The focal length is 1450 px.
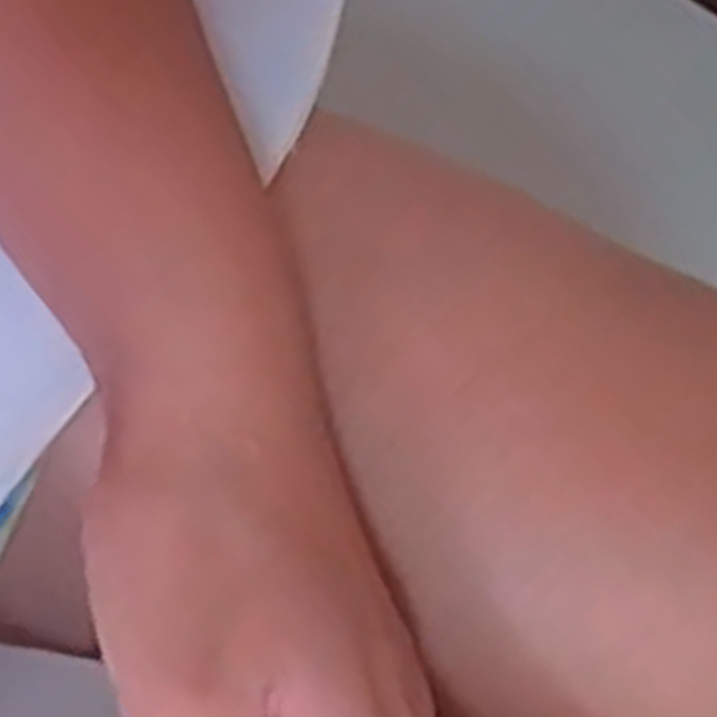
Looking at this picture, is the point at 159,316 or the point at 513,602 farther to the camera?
the point at 513,602

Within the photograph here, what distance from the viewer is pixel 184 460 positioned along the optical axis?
0.831 ft

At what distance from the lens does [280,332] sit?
0.27m

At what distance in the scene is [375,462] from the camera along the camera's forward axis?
302mm

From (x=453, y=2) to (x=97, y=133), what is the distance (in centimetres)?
76.7

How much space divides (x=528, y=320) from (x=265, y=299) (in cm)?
6.5

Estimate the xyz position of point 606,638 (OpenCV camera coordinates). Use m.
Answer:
(0.049, 0.055, 0.295)

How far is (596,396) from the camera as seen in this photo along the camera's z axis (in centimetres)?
29.6

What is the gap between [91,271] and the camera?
0.912 ft

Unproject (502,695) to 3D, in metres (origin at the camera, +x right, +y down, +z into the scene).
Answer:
(0.030, 0.070, 0.307)

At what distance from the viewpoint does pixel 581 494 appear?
11.41 inches

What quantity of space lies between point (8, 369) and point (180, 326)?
0.06m

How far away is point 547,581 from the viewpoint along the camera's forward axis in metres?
0.29

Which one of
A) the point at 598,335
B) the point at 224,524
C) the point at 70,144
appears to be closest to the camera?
the point at 224,524

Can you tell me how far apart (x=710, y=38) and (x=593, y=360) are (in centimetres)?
72.6

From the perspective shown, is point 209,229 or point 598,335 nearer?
point 209,229

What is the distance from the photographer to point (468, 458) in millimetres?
296

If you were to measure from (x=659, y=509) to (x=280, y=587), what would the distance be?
8.0 cm

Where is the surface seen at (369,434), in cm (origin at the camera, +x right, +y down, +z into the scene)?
(0.2, 1.6, 30.2)

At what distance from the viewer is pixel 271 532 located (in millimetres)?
255

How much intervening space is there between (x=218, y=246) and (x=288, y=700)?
0.08 metres

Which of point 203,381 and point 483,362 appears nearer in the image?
point 203,381

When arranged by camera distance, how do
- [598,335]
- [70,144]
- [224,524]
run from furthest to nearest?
[598,335]
[70,144]
[224,524]
